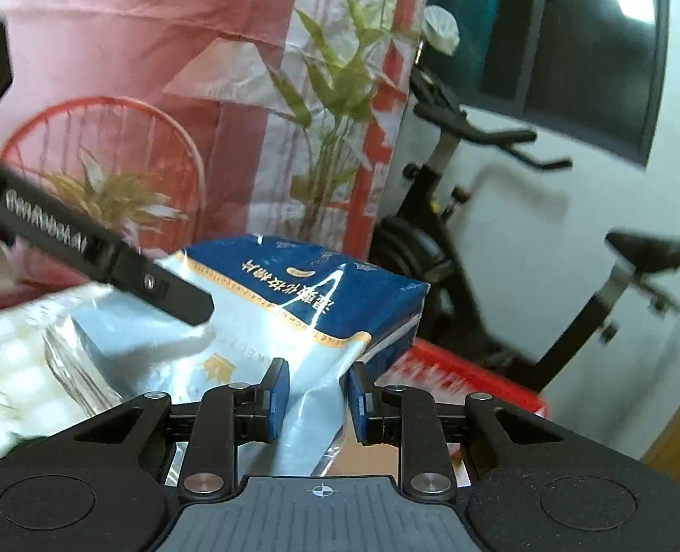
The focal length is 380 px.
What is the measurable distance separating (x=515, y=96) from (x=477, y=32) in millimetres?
380

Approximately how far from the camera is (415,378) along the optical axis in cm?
41.4

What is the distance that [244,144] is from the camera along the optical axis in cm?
71.1

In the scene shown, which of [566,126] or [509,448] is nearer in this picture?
[509,448]

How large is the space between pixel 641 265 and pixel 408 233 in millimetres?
651

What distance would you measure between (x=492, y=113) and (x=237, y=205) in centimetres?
93.1

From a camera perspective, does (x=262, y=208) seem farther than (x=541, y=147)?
No

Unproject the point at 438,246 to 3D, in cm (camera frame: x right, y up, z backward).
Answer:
(27.9, 8.3, -106.9)

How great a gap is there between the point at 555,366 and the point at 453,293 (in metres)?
0.35

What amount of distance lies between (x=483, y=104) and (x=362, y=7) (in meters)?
0.76

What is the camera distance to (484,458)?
71mm

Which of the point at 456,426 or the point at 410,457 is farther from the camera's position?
the point at 456,426

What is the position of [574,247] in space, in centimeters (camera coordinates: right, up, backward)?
(71.9, 8.7, -102.2)

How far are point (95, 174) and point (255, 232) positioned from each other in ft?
1.24

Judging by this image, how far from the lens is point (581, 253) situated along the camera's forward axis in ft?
3.31

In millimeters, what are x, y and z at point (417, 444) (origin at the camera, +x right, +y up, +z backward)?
(16, -33, -70)

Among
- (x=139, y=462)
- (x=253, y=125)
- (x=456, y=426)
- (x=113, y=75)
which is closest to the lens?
(x=139, y=462)

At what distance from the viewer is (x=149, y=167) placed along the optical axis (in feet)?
1.98

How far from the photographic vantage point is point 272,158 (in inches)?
30.38

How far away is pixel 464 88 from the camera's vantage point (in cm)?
136.7

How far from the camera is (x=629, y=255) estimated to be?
2.199 feet

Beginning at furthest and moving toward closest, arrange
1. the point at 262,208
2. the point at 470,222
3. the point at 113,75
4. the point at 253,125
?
the point at 470,222, the point at 262,208, the point at 253,125, the point at 113,75

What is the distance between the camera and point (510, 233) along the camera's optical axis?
3.825 ft
